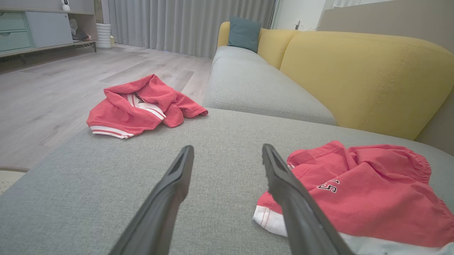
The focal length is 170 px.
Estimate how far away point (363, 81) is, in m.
0.664
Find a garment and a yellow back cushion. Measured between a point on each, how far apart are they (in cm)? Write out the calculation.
Garment: pixel (142, 103), depth: about 38.2 cm
Yellow back cushion: pixel (378, 77), depth: about 60.6 cm
Offset in the image plane: about 75.0 cm
Depth offset = 60.6 - 38.2 = 22.4 cm
Total distance = sqrt(offset in the image plane^2 + depth offset^2) = sqrt(75.0^2 + 22.4^2) = 78.3 cm
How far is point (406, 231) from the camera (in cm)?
21.0
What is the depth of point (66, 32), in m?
1.858
